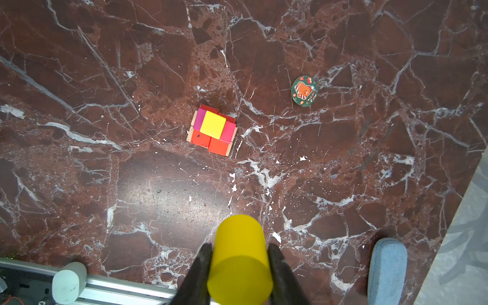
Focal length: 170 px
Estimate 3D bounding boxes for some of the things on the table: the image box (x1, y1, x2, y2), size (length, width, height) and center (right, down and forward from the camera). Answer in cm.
1. colorful block stack: [187, 105, 237, 156], [6.9, 5.9, 6.5], [-4.9, -3.1, 27.3] cm

